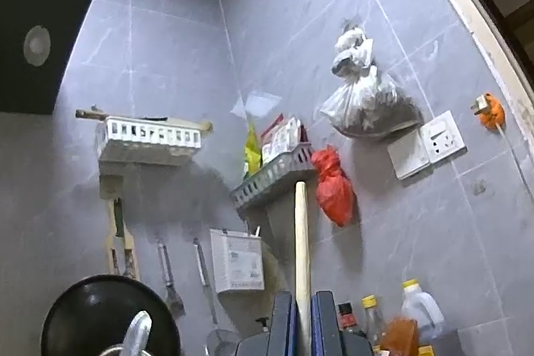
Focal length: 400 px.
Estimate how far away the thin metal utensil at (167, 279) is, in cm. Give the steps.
Real size ≈ 17.4 cm
Edges: (157, 245), (178, 315)
Size in the image = √((178 - 157)² + (315 - 245)²) = 73 px
Distance = focal length × real size / size in the image = 400 × 17.4 / 73 = 95.3 cm
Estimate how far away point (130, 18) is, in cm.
111.2
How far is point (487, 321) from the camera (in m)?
0.680
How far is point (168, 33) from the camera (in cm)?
119.9
